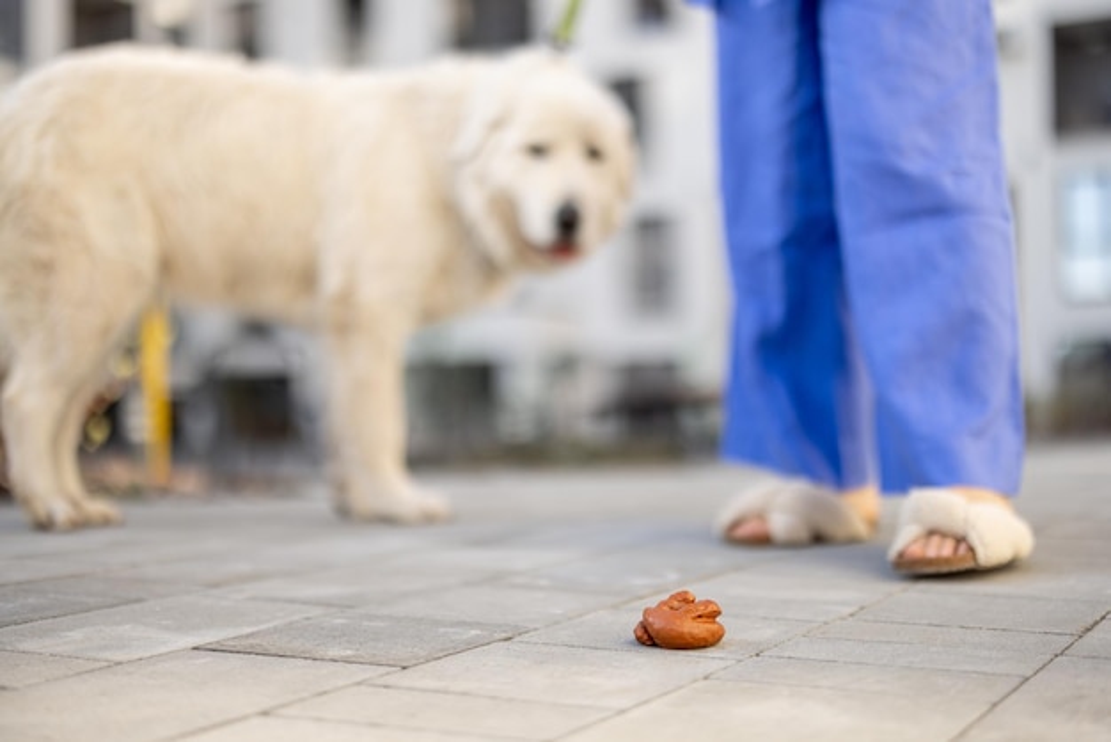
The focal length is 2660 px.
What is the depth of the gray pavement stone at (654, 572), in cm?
340.2
